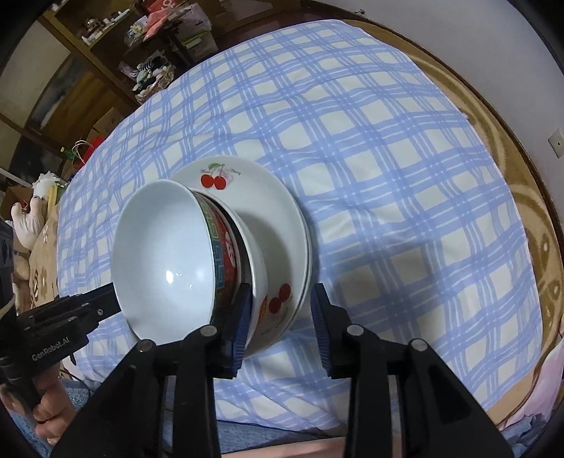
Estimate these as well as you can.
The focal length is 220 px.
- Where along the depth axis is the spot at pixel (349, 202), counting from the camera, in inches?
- 7.3 inches
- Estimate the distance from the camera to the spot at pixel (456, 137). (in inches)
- 6.8 inches
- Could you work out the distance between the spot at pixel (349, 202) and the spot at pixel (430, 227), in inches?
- 3.1 inches
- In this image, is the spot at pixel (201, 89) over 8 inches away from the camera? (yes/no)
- Yes
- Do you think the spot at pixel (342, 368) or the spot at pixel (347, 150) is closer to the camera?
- The spot at pixel (342, 368)
